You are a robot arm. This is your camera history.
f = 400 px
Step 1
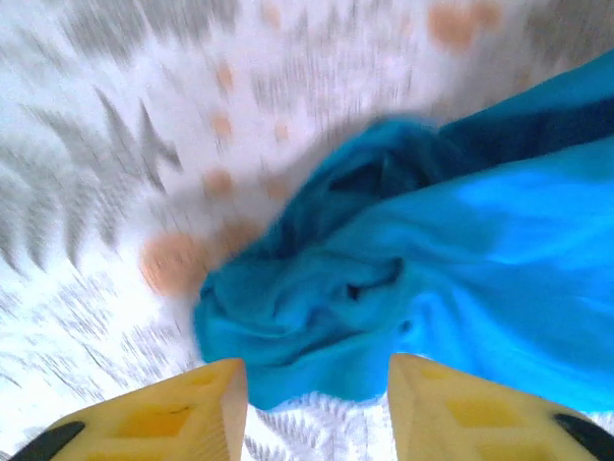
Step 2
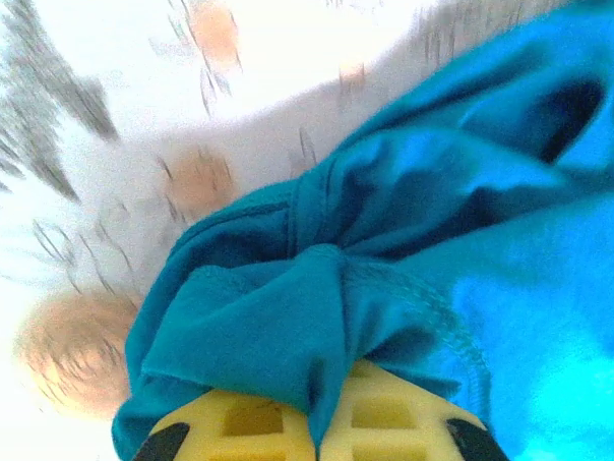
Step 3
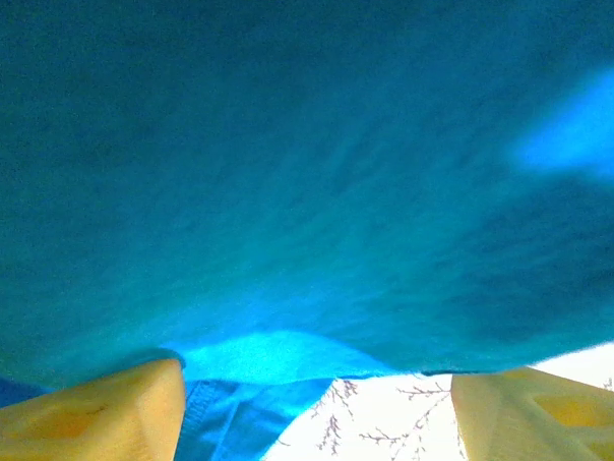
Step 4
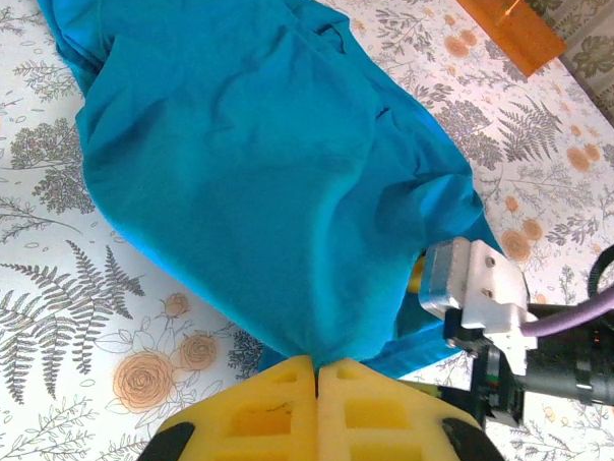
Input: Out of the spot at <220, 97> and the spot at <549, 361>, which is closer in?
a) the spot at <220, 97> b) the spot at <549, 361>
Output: b
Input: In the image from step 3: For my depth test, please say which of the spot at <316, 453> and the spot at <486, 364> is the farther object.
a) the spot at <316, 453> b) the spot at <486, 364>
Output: a
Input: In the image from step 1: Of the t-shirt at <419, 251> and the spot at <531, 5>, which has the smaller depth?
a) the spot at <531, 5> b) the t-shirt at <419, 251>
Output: b
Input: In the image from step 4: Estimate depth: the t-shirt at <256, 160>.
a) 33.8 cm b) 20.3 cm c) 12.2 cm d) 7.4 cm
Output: a
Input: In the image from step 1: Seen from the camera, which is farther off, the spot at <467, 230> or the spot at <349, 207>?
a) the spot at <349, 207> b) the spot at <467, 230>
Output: a
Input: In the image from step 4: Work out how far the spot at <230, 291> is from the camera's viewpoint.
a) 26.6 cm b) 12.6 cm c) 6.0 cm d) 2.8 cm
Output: a
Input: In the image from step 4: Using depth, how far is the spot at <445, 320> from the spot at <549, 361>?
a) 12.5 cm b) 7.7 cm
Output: b
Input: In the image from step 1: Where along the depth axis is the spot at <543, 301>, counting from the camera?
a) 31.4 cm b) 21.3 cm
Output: b
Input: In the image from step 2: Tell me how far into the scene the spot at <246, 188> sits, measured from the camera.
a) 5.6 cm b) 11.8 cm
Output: b
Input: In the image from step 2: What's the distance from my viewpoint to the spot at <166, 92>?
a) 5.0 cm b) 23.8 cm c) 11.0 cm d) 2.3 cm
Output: c
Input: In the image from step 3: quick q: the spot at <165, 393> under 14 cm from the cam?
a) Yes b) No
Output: a
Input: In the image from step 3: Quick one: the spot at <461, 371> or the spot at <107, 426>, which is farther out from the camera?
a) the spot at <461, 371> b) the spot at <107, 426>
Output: a
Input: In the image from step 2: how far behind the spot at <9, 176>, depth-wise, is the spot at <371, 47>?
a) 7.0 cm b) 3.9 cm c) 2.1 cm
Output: c
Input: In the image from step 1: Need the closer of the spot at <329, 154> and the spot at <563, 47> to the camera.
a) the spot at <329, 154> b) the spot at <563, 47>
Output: a
